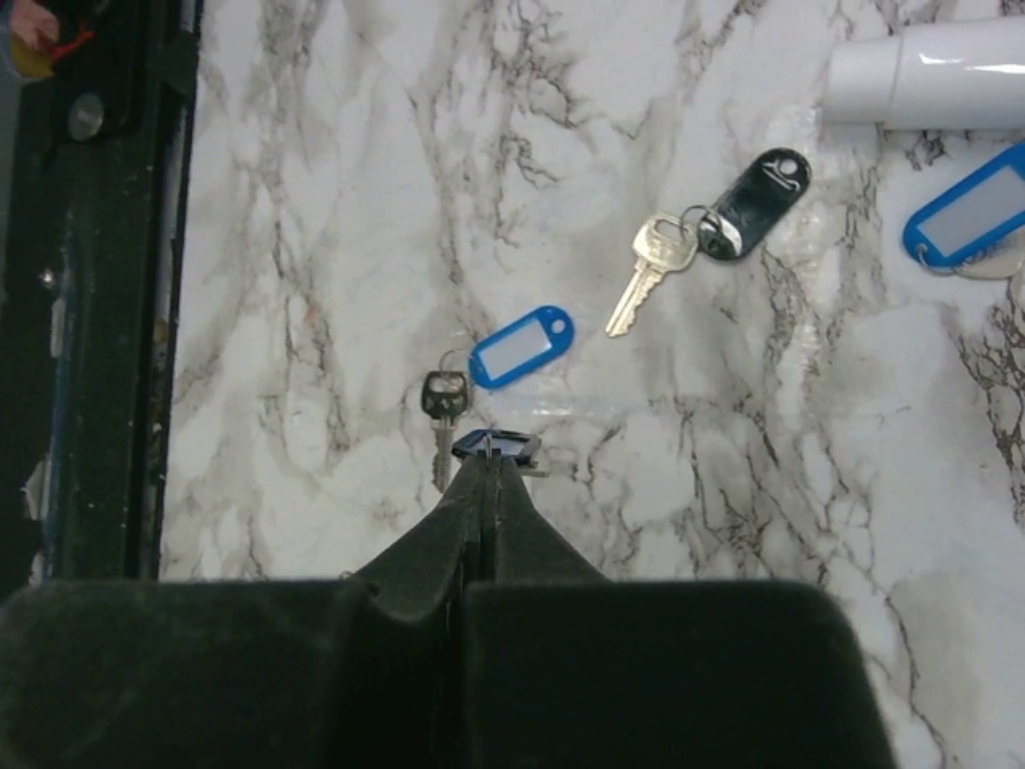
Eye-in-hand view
What is the longest dimension of the black-tagged key at (774, 183)? (Unit: m) Just the number. 0.049
For a 0.01 m opening, is the black-tagged key at (774, 183) narrow enough? No
Can you tell me which is farther away, the bare key at (663, 255) or the smooth white cylinder? bare key
